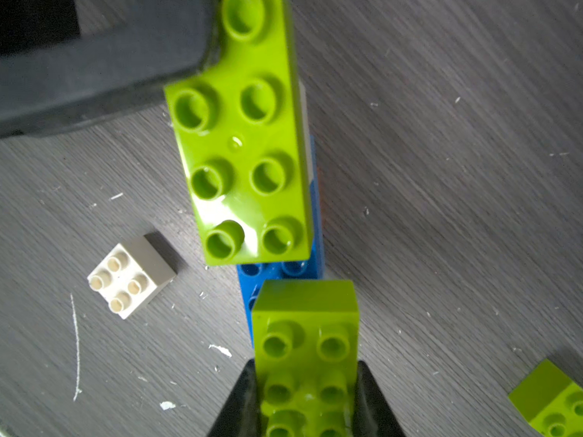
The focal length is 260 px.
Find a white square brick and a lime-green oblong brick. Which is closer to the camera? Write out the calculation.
White square brick: at (131, 279), depth ≈ 14.3 cm
Lime-green oblong brick: at (308, 325), depth ≈ 7.2 cm
Comparison: 7.2 < 14.3
Closer to the camera: lime-green oblong brick
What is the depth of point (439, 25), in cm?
12.9
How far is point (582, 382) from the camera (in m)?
0.150
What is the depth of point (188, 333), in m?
0.170
